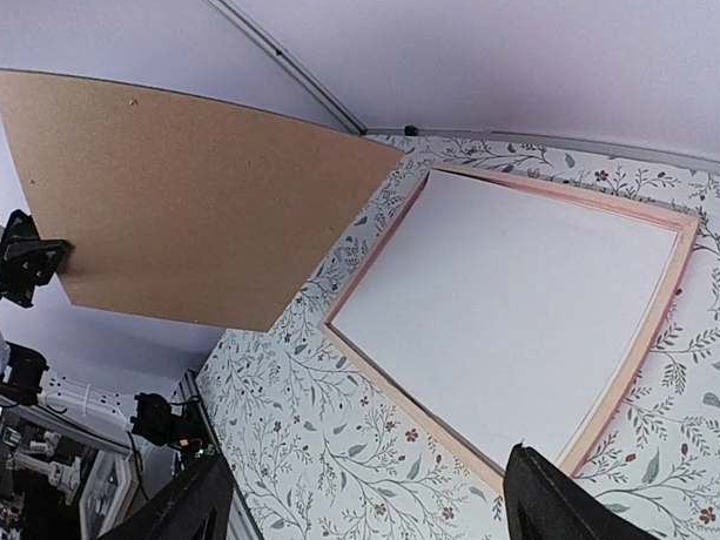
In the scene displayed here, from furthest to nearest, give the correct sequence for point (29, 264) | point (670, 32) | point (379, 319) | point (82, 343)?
point (82, 343) → point (379, 319) → point (29, 264) → point (670, 32)

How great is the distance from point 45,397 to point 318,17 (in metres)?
0.826

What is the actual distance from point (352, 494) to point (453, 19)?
2.019ft

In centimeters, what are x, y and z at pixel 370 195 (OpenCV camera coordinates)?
(0.9, -6.4, 34.1)

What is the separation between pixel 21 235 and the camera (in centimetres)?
32.6

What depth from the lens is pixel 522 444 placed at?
13.56 inches

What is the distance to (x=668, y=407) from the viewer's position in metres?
0.264

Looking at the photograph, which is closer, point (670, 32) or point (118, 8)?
point (670, 32)

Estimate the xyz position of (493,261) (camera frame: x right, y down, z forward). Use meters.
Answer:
(0.167, -0.011, 0.483)

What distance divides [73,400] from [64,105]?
22.15 inches

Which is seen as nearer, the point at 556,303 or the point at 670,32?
the point at 670,32

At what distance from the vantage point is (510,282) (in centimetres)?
45.1

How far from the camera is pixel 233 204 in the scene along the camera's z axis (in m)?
0.332

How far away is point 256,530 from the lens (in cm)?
50.4

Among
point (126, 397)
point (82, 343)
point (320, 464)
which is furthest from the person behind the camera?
point (82, 343)

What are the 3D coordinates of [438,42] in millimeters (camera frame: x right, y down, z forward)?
(113, -325, 504)

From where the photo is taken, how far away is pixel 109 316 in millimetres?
772

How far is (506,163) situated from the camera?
0.549 m

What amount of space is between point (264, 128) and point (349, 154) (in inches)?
2.69

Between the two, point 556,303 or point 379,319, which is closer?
point 556,303

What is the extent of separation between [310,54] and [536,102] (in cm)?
49.2

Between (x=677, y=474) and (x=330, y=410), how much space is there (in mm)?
436

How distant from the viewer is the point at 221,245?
14.79 inches
